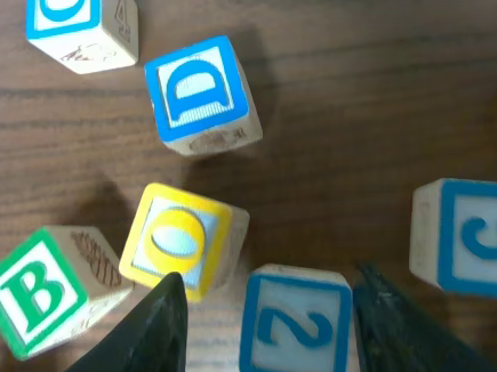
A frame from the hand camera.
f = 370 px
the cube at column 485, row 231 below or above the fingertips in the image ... Above.
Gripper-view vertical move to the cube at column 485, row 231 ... Up.
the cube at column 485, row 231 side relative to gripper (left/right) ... Right.
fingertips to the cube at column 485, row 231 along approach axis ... 0.9 centimetres.
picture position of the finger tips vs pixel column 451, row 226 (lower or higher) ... Lower.
